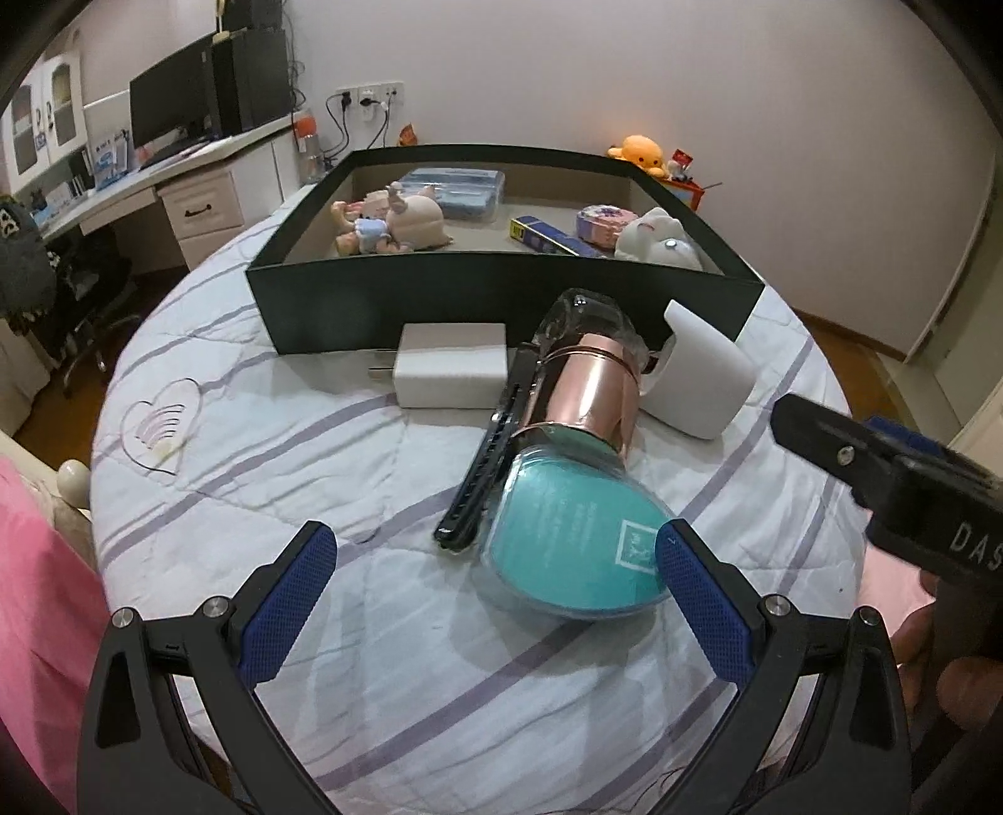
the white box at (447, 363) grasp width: 4.9cm.
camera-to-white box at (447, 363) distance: 16.6cm.
